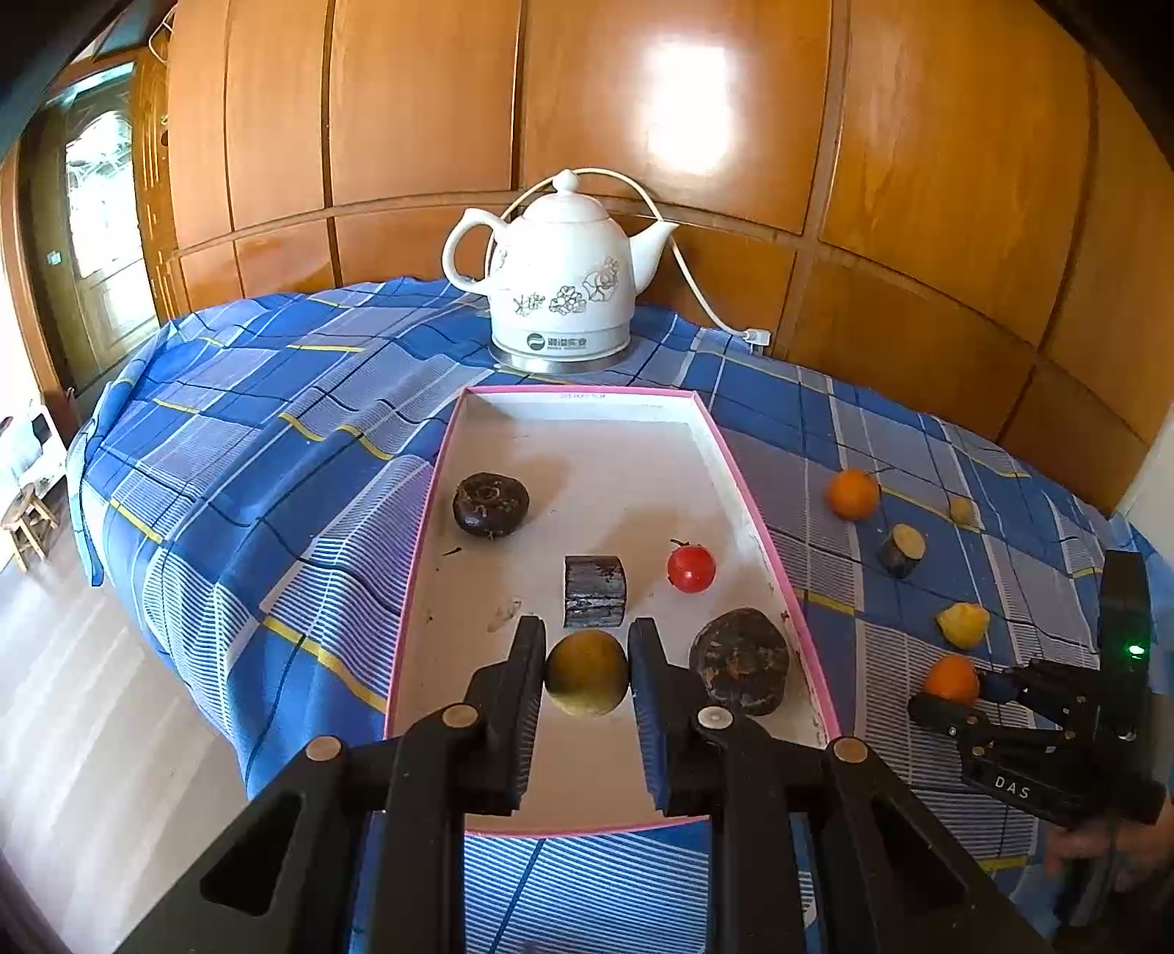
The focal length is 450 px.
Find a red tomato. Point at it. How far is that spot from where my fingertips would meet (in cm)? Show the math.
Where the fingertips would meet: at (583, 629), depth ~ 13.1 cm
Red tomato: at (691, 567), depth ~ 23.1 cm
Forward = object depth - fingertip depth = 23.1 - 13.1 = 10.0 cm
Right of the fingertips ~ 5.6 cm
Down from the fingertips ~ -0.6 cm
Total distance = sqrt(forward**2 + right**2 + down**2) = sqrt(10.0**2 + 5.6**2 + (-0.6)**2) = 11.5 cm
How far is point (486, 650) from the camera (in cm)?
21.1
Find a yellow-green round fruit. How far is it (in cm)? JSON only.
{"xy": [587, 674], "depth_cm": 10.2}
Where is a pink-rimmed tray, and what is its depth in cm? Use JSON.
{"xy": [660, 477], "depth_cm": 31.4}
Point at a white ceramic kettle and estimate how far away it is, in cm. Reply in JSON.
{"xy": [561, 276], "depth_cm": 36.5}
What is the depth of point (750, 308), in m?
0.510
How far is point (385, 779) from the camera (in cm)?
6.0
